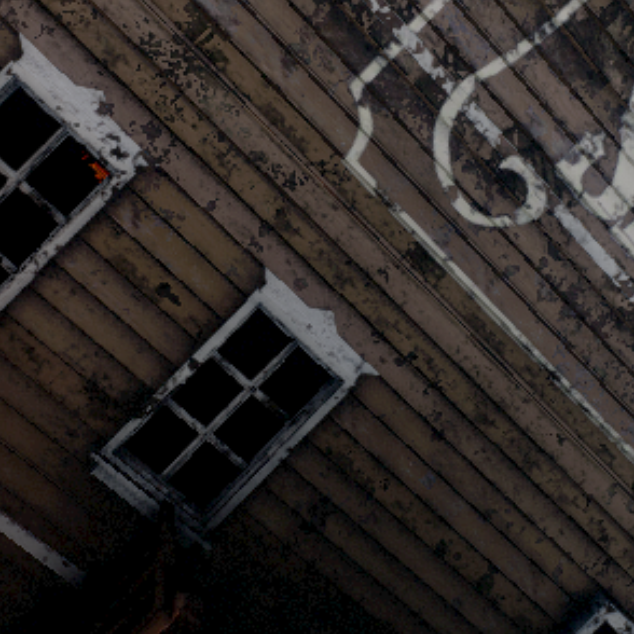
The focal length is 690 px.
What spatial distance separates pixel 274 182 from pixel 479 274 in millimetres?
1559

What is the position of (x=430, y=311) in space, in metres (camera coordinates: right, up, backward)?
(0.76, 0.06, -4.75)

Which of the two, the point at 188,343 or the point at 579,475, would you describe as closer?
the point at 188,343

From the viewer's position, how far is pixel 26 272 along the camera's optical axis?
13.5 ft

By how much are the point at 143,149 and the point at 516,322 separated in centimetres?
279

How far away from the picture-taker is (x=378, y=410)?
4891 mm

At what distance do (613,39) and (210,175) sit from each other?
2.84 metres

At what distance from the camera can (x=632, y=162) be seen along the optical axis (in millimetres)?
4756

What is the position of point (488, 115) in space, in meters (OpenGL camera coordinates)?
(1.13, 1.34, -4.45)

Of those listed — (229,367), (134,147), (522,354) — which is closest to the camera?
(134,147)

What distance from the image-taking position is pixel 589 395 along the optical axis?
5.20m

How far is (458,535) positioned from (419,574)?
0.39 m

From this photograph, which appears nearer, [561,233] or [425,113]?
[425,113]

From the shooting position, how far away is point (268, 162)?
4.24m

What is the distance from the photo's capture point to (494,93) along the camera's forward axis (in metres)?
4.41

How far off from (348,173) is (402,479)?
219 centimetres

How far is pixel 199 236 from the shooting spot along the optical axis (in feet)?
14.1

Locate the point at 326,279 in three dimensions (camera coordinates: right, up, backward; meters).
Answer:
(0.06, 0.27, -4.54)

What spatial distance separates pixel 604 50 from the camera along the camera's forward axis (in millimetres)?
4487

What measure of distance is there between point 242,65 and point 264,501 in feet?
9.53

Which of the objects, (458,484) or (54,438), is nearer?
(54,438)

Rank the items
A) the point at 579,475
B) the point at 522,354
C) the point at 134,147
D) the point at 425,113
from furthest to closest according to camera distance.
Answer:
1. the point at 579,475
2. the point at 522,354
3. the point at 425,113
4. the point at 134,147

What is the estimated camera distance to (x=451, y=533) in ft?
17.4
